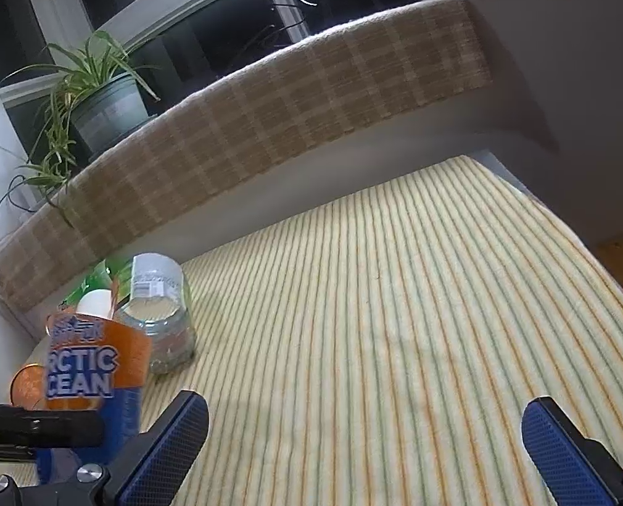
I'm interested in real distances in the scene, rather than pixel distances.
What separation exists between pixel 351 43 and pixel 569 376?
1.313 ft

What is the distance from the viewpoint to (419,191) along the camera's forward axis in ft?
1.270

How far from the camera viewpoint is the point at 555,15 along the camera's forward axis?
1.140ft

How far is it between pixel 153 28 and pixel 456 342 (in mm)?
1303

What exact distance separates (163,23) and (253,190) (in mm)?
953

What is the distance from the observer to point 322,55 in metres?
0.403

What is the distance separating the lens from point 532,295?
209 millimetres

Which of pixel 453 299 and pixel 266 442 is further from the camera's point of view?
pixel 453 299

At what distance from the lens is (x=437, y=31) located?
0.376 metres

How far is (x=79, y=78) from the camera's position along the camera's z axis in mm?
522

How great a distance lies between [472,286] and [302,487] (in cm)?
16.9

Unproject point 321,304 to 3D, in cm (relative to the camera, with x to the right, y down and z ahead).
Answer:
(0.8, 4.1, 30.2)

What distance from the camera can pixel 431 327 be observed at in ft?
0.748

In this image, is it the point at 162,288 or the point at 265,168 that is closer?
the point at 162,288

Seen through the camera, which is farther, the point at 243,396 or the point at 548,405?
the point at 243,396

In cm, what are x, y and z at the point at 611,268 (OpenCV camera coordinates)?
(47.9, 1.6, 47.3)

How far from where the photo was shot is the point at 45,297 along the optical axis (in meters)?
0.596

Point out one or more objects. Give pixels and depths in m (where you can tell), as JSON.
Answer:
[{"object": "clear jar", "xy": [156, 311]}, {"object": "cushion", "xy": [390, 348], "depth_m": 0.229}]
